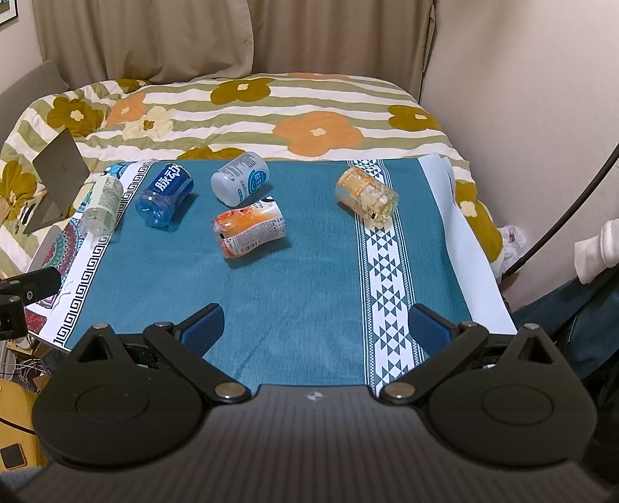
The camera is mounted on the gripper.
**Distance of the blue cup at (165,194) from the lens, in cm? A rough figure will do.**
38 cm

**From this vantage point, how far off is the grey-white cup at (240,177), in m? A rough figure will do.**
0.40 m

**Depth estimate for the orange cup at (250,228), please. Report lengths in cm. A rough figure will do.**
34 cm

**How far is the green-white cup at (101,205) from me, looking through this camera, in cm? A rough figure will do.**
36 cm

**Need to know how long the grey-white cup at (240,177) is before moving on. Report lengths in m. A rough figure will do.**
0.09 m

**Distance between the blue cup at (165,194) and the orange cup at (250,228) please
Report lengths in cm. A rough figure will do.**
15 cm

